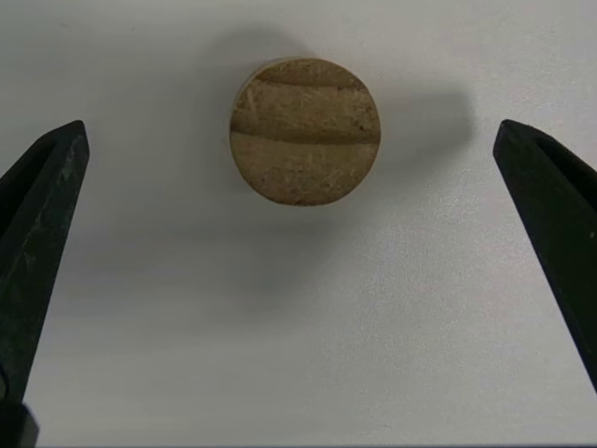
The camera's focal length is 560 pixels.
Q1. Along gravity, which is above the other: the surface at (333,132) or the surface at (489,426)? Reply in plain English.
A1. The surface at (333,132) is higher.

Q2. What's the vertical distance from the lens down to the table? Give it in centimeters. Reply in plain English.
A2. It's 14.1 centimeters up.

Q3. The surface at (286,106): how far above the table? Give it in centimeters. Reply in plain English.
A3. It's 2.2 centimeters up.

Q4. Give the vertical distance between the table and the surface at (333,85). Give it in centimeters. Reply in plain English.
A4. It's 2.2 centimeters up.

